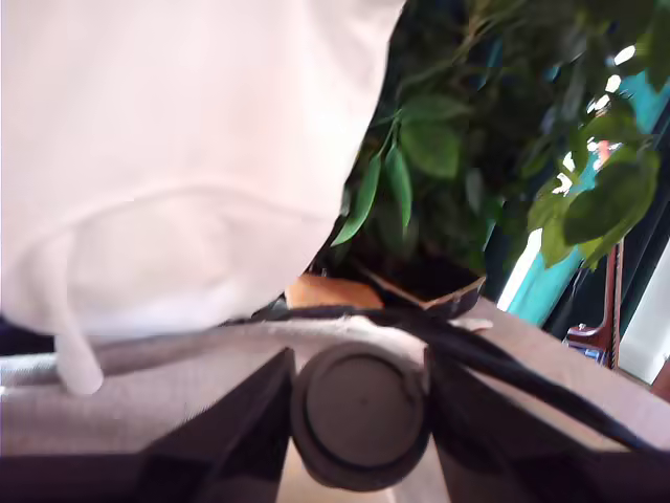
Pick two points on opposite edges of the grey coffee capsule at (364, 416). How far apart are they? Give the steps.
True size ≈ 3.2 cm
Endpoints: (291, 424), (426, 411)
Size in pixels = √((426 − 291)² + (424 − 411)²) = 136 px
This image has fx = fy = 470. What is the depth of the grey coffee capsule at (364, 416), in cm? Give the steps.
Distance from the camera = focal length × true size / size in pixels = 470 × 3.2 / 136 = 11.1 cm
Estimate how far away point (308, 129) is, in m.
0.278
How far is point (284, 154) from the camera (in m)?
0.274
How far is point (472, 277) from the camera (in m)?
0.483
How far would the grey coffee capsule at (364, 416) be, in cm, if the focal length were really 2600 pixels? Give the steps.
Distance from the camera = focal length × true size / size in pixels = 2600 × 3.2 / 136 = 61.2 cm
